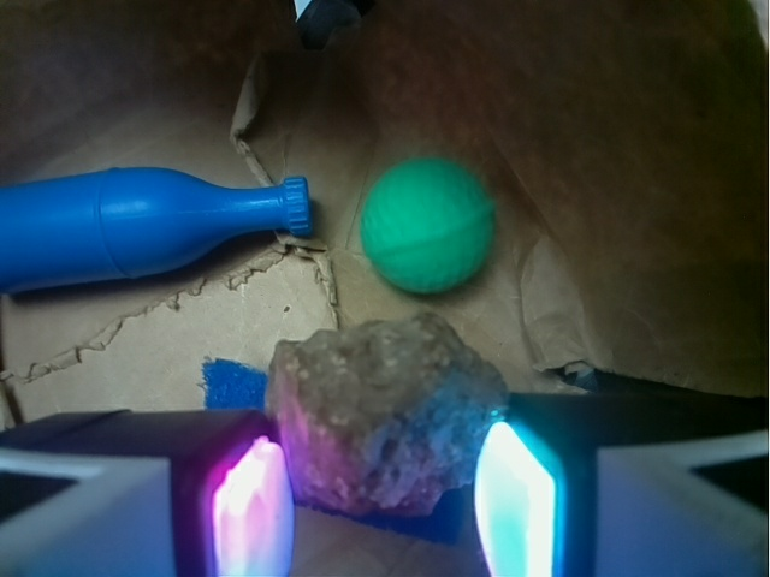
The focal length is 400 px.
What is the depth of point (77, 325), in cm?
12.4
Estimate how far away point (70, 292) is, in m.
0.127
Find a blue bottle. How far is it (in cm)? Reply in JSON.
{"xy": [118, 222], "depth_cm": 11.1}
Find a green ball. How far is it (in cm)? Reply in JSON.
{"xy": [428, 210], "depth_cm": 11.3}
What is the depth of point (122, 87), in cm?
13.6
